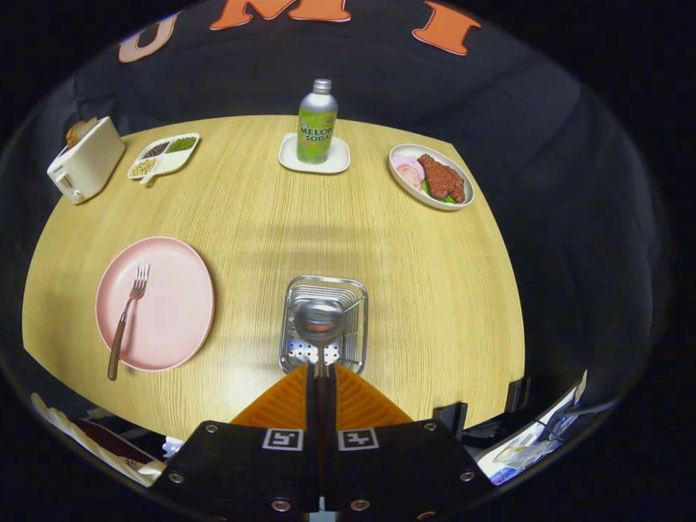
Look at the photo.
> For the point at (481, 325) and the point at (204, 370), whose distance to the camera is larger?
The point at (481, 325) is farther.
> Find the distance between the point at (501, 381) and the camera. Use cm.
The point at (501, 381) sits about 27.8 cm away.
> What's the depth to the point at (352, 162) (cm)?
43.2 cm.
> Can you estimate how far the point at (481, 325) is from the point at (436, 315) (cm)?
Best guess: 9.0 cm.
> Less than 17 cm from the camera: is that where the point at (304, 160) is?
no
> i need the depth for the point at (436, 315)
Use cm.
About 31.4 cm.
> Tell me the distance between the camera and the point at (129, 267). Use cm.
Roughly 23.5 cm.
